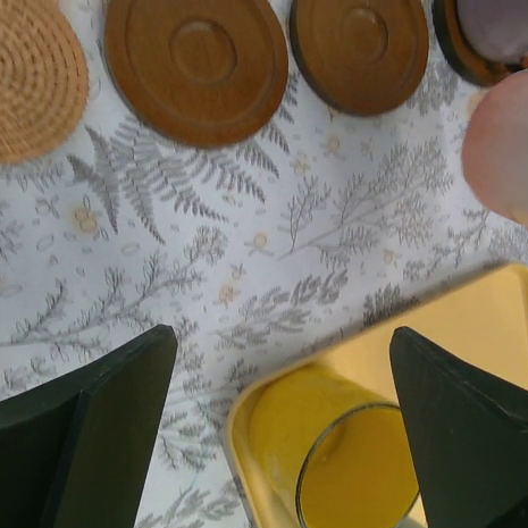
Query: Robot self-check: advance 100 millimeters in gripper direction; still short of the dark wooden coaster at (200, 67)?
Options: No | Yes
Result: Yes
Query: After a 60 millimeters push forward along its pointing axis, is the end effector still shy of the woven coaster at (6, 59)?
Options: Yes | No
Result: Yes
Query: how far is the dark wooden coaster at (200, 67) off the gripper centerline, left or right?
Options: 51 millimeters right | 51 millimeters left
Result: 51 millimeters left
